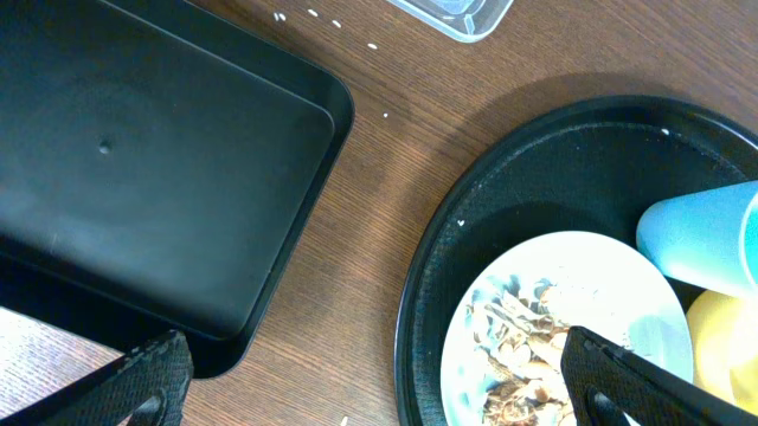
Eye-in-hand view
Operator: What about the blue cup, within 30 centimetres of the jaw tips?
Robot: yes
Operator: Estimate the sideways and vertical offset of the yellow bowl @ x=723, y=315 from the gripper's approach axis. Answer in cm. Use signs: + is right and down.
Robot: [23.5, 10.5]
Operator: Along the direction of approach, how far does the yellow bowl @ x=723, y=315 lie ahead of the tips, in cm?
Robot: 13.3
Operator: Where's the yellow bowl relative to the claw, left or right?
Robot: right
